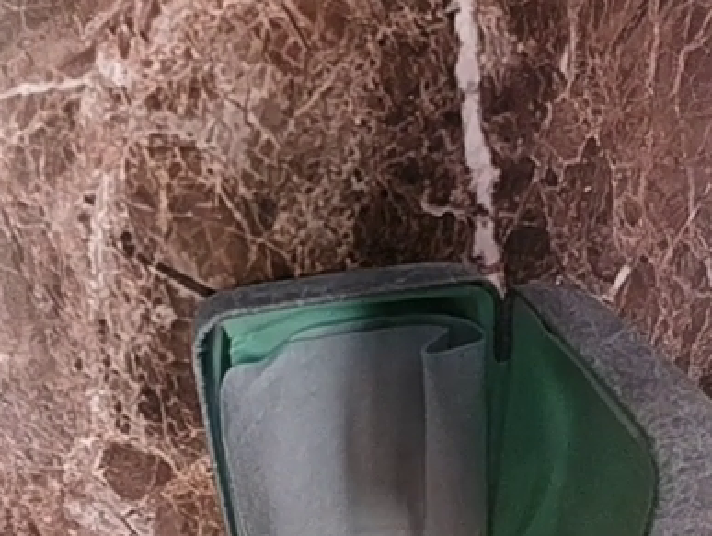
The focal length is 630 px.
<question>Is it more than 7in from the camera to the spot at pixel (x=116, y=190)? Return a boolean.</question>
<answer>False</answer>
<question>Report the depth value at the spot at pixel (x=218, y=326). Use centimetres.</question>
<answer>Looks like 12.3cm.</answer>
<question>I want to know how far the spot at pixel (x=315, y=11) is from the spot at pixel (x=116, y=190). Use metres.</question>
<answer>Just about 0.053m.</answer>
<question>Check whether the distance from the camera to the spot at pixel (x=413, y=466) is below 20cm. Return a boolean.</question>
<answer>True</answer>
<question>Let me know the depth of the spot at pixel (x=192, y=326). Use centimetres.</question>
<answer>The spot at pixel (x=192, y=326) sits about 13.2cm away.</answer>
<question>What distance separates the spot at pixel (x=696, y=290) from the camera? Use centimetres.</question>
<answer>Roughly 17.6cm.</answer>
